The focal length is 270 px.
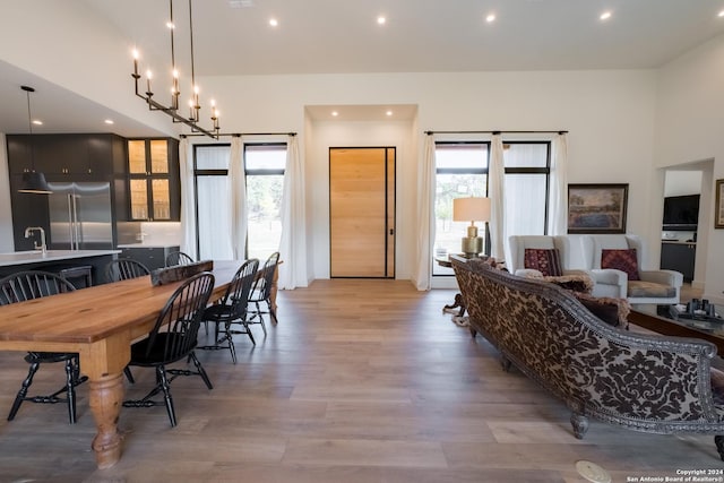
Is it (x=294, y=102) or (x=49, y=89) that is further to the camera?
(x=294, y=102)

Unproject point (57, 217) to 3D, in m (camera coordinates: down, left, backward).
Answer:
(-0.41, 5.27, -4.75)

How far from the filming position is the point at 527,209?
5129 millimetres

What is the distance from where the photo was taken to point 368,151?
579 centimetres

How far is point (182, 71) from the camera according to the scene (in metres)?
4.89

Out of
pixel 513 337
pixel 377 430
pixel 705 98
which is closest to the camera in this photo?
pixel 377 430

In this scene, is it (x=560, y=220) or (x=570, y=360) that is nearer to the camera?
(x=570, y=360)

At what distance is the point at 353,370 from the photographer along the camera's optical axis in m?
2.35

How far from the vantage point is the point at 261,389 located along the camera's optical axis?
2088 millimetres

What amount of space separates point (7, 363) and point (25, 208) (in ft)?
12.7

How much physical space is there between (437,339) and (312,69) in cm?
483

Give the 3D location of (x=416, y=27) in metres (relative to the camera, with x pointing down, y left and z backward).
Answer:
(-2.99, -0.77, -3.85)

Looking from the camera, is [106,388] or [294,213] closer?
[106,388]

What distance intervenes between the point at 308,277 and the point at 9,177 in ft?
17.6

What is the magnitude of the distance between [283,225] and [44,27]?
3.59 meters

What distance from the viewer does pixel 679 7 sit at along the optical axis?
354 centimetres

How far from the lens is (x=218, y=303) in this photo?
2.91 meters

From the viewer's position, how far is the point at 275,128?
5.12m

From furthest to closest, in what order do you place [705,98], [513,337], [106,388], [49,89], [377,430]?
[705,98], [49,89], [513,337], [377,430], [106,388]

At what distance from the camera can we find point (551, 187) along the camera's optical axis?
5008 millimetres

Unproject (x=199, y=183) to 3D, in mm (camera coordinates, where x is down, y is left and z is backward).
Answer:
(-1120, 3152, -5336)

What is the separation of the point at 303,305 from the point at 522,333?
3.02 m

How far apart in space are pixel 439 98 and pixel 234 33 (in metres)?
3.43
